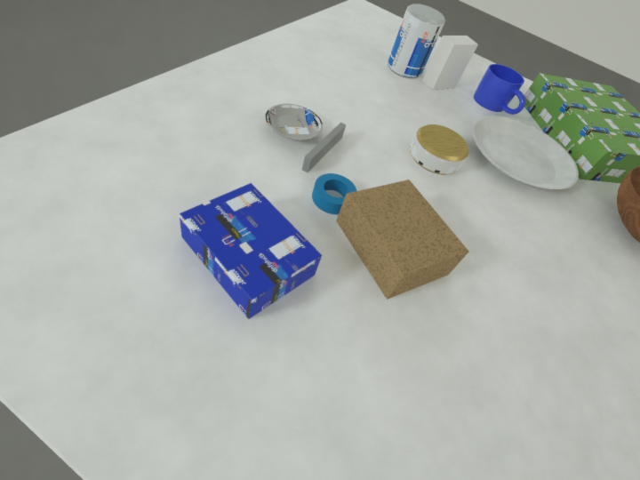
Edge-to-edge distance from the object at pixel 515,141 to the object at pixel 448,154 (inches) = 1.3
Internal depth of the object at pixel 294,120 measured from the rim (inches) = 0.4
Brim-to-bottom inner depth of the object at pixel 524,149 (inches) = 0.6
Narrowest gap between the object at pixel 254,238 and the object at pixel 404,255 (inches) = 2.4
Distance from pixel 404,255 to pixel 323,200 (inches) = 5.0
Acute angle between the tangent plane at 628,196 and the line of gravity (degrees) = 9
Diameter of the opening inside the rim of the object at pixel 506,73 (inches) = 2.7
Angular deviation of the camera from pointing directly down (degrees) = 40
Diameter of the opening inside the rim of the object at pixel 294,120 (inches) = 3.2
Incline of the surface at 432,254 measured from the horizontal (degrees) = 0
